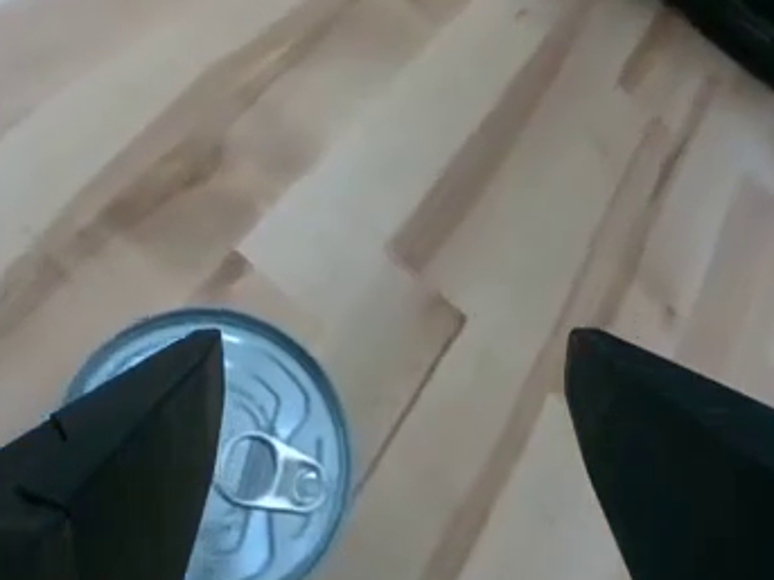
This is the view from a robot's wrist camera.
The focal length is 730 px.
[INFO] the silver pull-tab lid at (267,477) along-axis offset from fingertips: 76 mm.
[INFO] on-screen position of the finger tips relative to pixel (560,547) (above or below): Above.
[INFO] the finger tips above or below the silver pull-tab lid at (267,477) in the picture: Above.
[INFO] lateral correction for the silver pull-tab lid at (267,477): 30 mm to the left.
